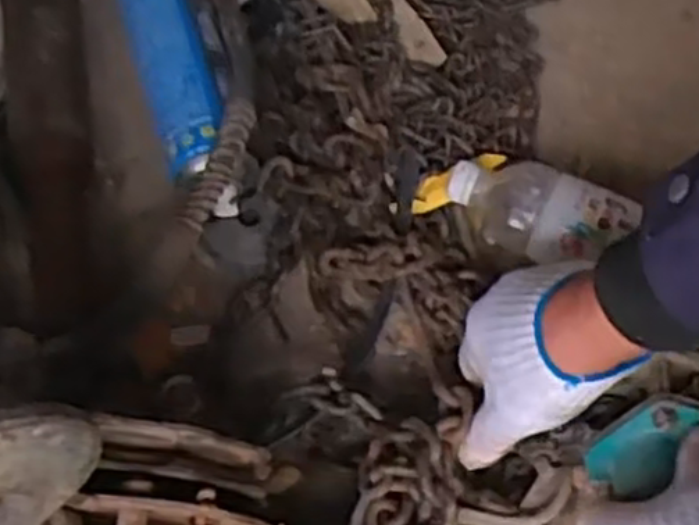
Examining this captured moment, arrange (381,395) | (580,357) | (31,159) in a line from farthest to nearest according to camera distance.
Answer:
(31,159) > (381,395) > (580,357)

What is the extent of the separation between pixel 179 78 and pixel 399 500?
1.120ft

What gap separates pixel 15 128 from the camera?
0.763 metres

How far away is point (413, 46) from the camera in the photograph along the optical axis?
0.788 metres

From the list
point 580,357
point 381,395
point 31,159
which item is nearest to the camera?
point 580,357

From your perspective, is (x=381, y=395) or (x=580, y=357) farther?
(x=381, y=395)

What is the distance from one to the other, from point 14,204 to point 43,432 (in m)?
0.390

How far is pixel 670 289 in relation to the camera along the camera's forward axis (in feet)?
1.471

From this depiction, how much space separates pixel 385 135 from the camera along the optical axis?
28.88 inches

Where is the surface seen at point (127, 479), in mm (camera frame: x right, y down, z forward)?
(-103, 101, 492)

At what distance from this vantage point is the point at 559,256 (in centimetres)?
66.9

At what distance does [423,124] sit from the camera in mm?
728

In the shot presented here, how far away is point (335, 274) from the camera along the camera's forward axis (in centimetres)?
71.0

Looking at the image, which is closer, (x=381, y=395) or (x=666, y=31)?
(x=381, y=395)

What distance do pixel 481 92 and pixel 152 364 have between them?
31.0 cm

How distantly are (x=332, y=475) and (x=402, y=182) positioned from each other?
0.683 feet

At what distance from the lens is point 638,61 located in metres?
0.783

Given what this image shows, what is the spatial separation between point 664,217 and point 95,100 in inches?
19.08

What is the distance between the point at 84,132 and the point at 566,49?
1.224 ft

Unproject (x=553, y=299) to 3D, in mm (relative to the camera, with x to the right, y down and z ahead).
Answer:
(109, 20, 533)

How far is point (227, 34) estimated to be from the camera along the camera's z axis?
2.462 feet

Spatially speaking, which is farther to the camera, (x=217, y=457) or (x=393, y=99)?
(x=393, y=99)

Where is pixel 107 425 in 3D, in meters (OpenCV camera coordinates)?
(-0.116, 0.079, 0.509)
